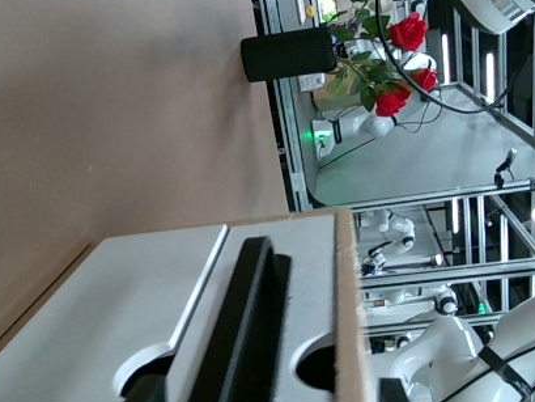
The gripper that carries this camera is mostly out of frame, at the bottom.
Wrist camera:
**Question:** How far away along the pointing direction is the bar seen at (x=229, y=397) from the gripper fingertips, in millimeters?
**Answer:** 21 mm forward.

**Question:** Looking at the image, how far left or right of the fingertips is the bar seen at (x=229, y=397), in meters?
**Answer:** My estimate is 0.017 m to the left.

